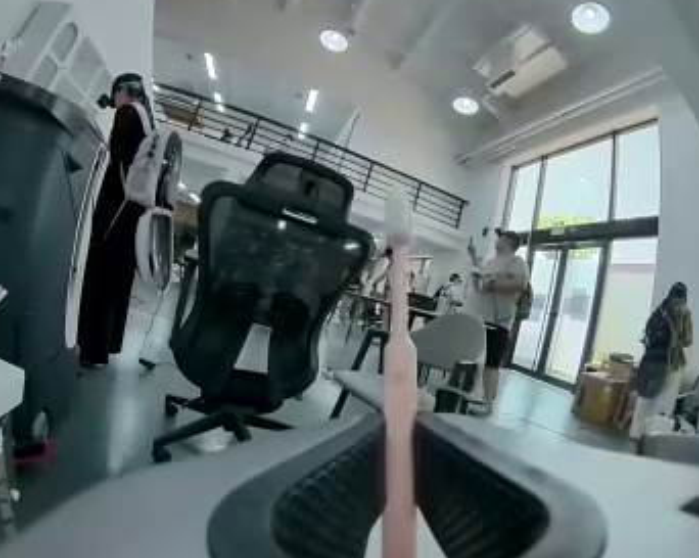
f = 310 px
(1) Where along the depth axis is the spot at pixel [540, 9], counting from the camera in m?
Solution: ~3.20 metres.
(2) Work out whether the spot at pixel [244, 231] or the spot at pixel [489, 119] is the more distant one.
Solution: The spot at pixel [489, 119].
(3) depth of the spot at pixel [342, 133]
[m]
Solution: ~6.91 metres.
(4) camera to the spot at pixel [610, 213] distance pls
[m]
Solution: ~3.68 metres.
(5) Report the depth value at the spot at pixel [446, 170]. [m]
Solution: ~6.72 metres.
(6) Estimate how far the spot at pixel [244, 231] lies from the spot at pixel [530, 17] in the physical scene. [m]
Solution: ~5.72 metres.
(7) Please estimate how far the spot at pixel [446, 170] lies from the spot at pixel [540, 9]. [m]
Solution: ~3.93 metres.
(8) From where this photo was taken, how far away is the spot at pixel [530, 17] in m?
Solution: ~3.43 metres.
